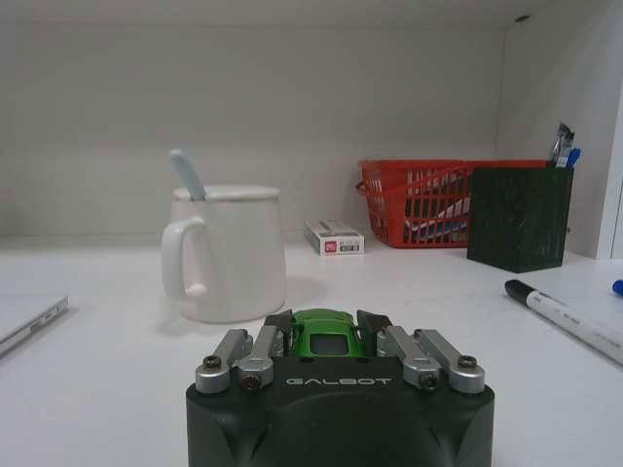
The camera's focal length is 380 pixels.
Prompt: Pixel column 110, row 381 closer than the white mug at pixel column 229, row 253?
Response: Yes.

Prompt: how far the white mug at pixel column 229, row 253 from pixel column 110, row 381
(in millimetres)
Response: Approximately 106mm.

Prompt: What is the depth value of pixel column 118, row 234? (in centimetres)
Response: Approximately 62.0cm.

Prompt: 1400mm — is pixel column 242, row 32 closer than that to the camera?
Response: Yes.

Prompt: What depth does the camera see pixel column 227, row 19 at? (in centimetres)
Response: Approximately 55.6cm.

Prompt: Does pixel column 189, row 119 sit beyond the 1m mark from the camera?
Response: No.

